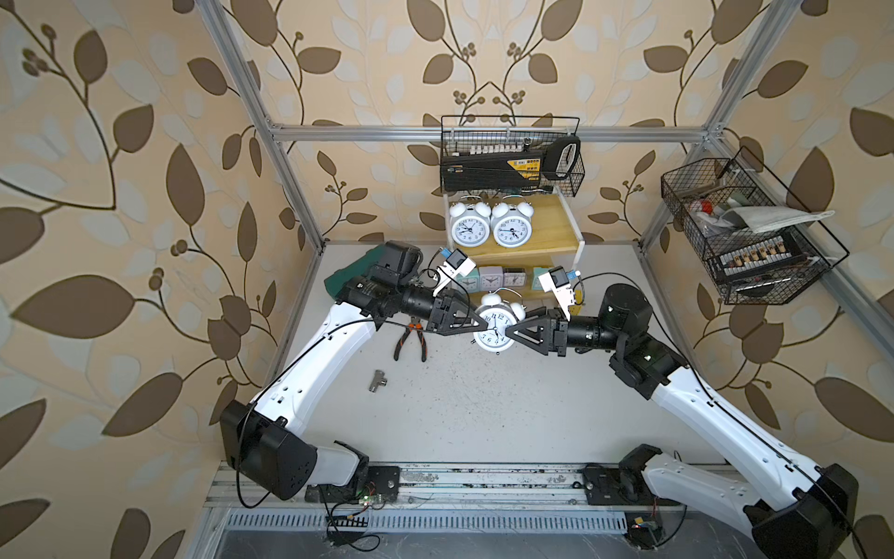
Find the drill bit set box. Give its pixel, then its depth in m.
(784, 250), 0.660 m
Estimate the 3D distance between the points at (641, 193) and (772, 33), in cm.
45.0
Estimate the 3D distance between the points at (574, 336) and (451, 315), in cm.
21.2
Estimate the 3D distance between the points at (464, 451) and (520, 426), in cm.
14.9
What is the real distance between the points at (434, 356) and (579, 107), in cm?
76.9
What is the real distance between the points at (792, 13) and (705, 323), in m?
0.728
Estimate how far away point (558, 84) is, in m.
0.851
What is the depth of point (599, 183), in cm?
105.8
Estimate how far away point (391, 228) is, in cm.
121.6
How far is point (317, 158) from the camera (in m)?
1.009
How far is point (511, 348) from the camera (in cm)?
60.7
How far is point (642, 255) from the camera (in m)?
1.235
